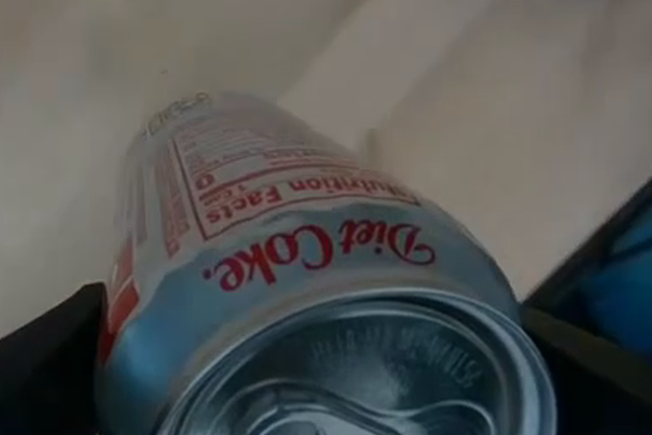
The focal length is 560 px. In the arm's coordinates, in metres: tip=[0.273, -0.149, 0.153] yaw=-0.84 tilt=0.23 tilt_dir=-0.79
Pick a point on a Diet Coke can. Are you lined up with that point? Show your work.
Diet Coke can: pixel (300, 336)
Going straight down, the gripper lands at: (304, 319)
Offset right in the picture ~ -0.015 m
Offset up in the picture ~ 0.021 m, after correcting for the viewing angle (in raw pixels, the point is below the landing spot)
Picture right, in the arm's axes = (cos(yaw), sin(yaw)) = (cos(-0.84), sin(-0.84)) = (0.667, -0.745)
Picture up, in the arm's axes = (-sin(yaw), cos(yaw)) = (0.745, 0.667)
Move = offset right * picture right + offset up * picture up = -0.015 * (0.667, -0.745) + 0.021 * (0.745, 0.667) = (0.006, 0.025) m
Target = tip + move = (0.273, -0.149) + (0.006, 0.025) = (0.279, -0.124) m
Distance to move = sqrt(0.006**2 + 0.025**2) = 0.026 m
Lined up (within 0.02 m)? 0.026 >= 0.02, so no
